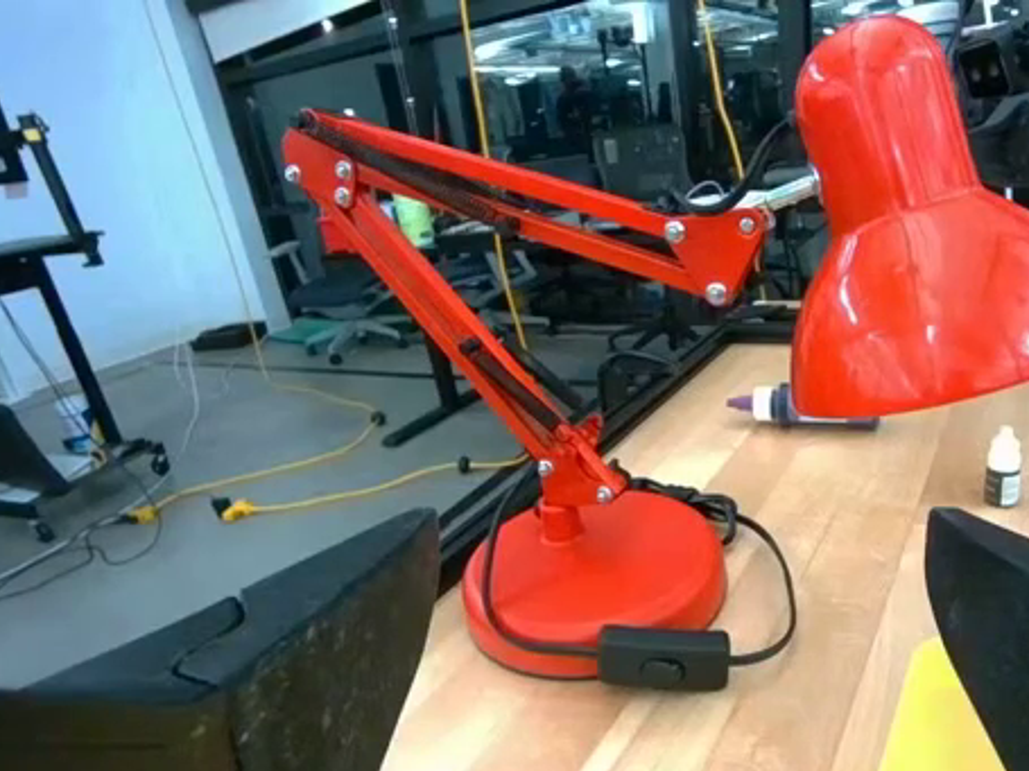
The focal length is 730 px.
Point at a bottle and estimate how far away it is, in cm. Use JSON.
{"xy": [1005, 453], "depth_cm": 43.3}
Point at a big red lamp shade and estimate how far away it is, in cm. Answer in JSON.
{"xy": [960, 304], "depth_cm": 23.9}
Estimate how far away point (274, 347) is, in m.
4.327
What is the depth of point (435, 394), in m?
3.298
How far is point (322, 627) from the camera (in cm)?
7.2
